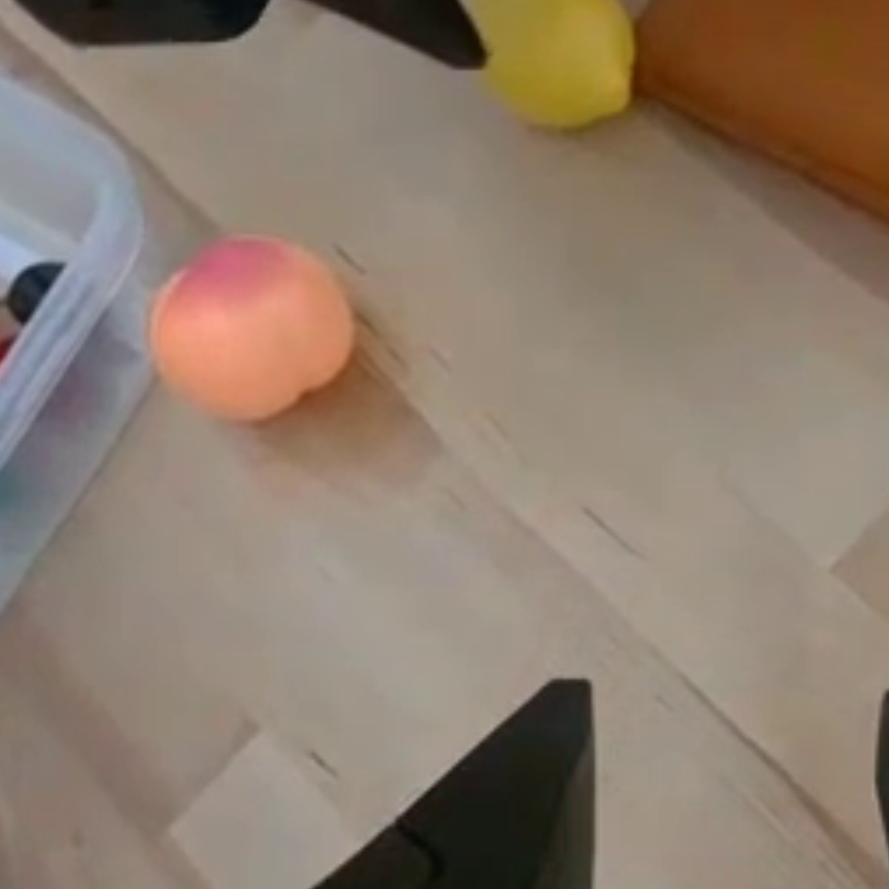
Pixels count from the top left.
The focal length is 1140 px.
How wide is the peach-pink ball located at (250, 309) where the fingers would close on it?

Edge to edge, the peach-pink ball located at (250, 309) spans 52 mm.

From where this photo was taken, how far away is the peach-pink ball located at (250, 309)?

The peach-pink ball located at (250, 309) lies at roughly 299 mm from the camera.

